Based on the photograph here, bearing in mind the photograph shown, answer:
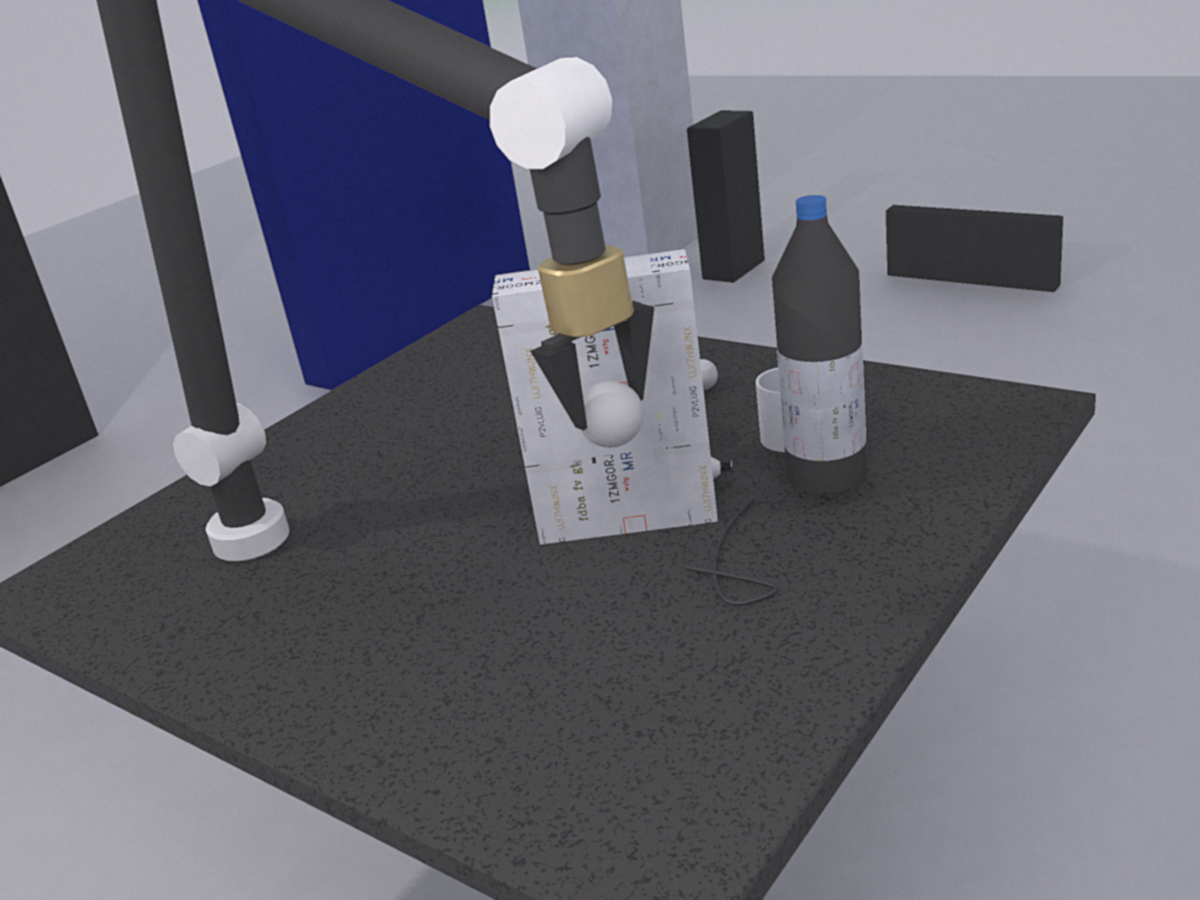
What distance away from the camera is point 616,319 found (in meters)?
0.967

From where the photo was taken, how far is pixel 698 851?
2.905 feet

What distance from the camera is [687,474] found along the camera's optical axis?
1.249m

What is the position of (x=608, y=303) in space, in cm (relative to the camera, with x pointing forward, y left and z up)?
(95.8, -0.7, 11.6)

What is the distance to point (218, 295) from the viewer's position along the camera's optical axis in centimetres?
419.2

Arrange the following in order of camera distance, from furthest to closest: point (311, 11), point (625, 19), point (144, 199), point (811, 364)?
point (625, 19)
point (811, 364)
point (144, 199)
point (311, 11)

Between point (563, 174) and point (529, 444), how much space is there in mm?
380

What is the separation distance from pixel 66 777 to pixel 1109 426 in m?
2.144

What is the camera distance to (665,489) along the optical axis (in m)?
1.257

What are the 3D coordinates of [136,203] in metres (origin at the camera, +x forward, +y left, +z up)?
(5.534, 2.124, 1.130)

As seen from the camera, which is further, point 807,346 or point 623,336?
point 807,346

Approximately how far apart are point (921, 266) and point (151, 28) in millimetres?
2688

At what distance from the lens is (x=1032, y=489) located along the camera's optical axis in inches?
49.66

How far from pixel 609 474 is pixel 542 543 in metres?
0.110

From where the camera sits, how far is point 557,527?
127.6 cm

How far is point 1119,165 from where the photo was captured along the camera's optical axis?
4.073 meters

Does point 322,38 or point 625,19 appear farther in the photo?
point 625,19
